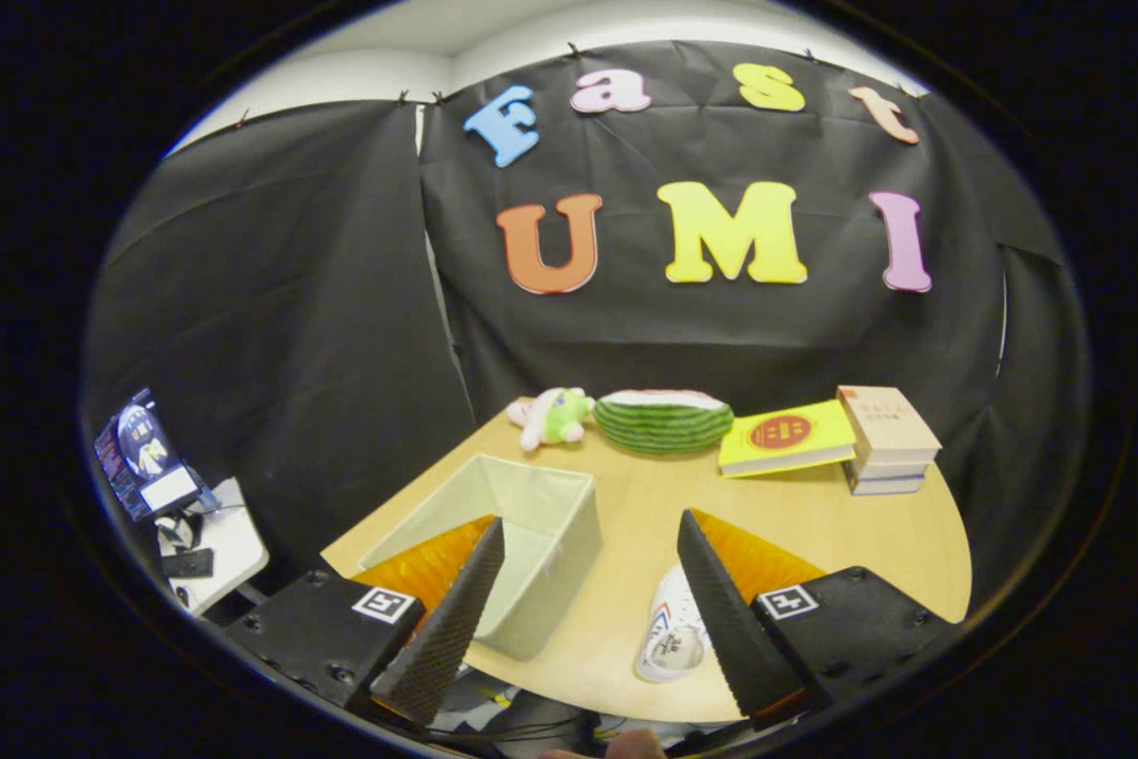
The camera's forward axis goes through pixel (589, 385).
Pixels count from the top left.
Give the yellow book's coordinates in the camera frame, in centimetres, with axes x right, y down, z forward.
(38.4, 12.4, 57.8)
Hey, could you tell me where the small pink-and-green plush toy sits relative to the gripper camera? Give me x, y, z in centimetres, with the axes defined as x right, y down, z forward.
(-8.5, 8.0, 74.1)
